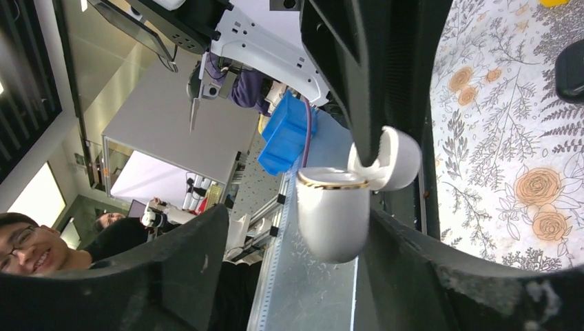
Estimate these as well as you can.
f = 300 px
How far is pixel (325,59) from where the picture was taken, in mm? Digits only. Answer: 142
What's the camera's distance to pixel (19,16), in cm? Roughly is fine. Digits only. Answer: 254
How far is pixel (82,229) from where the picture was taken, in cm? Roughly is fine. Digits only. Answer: 453
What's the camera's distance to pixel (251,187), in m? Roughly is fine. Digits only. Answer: 2.42
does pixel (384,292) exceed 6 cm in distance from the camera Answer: Yes
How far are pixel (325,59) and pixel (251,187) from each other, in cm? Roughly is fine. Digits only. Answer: 231
